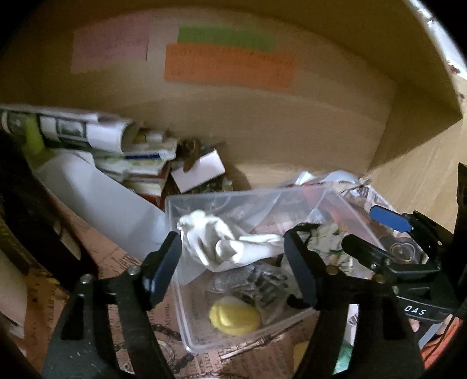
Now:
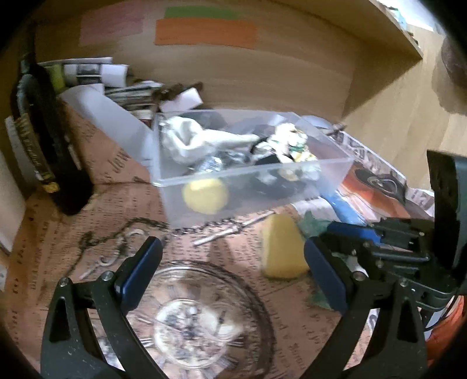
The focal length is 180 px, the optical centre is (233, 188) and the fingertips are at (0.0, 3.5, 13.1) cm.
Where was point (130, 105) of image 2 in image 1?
[132, 177]
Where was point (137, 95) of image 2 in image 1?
[142, 171]
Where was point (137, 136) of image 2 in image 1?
[144, 221]
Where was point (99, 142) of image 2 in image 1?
[98, 238]
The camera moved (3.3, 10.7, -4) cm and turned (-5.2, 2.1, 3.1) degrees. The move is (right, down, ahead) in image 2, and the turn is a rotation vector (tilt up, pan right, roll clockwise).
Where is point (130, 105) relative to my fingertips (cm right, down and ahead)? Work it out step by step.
In image 1: (132, 177)
Lens distortion: too large to triangulate
Depth by eye ≈ 21.8 cm
Right of the camera ≈ -15.7 cm
Down from the camera ≈ -12.7 cm
From the fingertips = (right, down, depth) − fingertips = (-15.7, -12.7, 21.8) − (0.0, 3.5, 13.1) = (-15.7, -16.2, 8.7) cm
Between the fingers? no
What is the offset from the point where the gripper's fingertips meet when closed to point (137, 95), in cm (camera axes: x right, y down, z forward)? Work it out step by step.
In image 1: (142, 171)
Lens distortion: too large to triangulate
Depth by eye ≈ 20.9 cm
Right of the camera ≈ -14.0 cm
Down from the camera ≈ -13.6 cm
From the fingertips = (right, down, depth) − fingertips = (-14.0, -13.6, 20.9) − (0.0, 3.5, 13.1) = (-14.0, -17.1, 7.8) cm
Between the fingers? no
